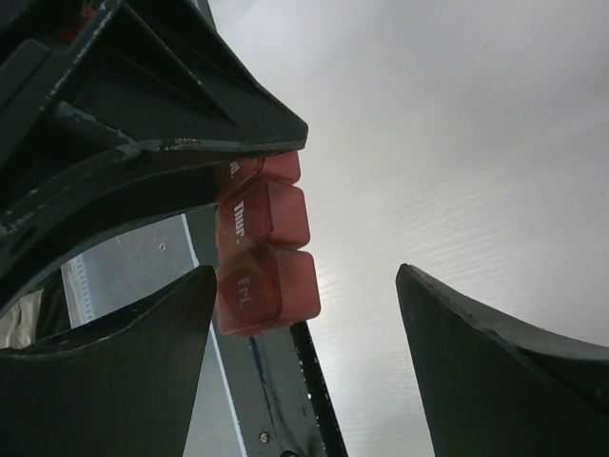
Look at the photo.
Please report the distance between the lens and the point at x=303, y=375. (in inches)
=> It's 14.3 inches away.
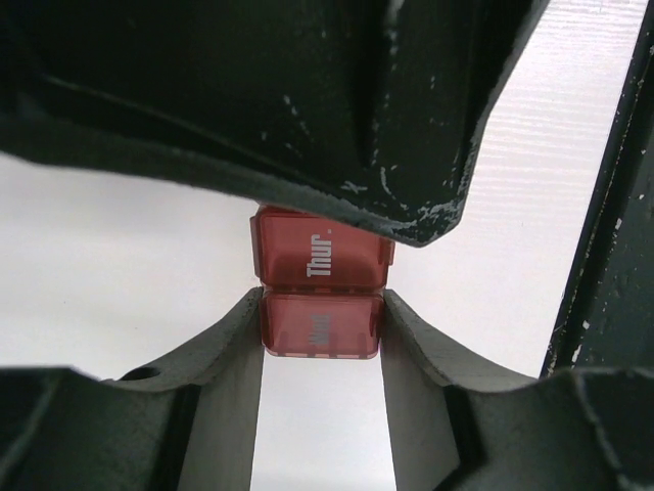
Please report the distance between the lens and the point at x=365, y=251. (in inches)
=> It's 4.5 inches away.
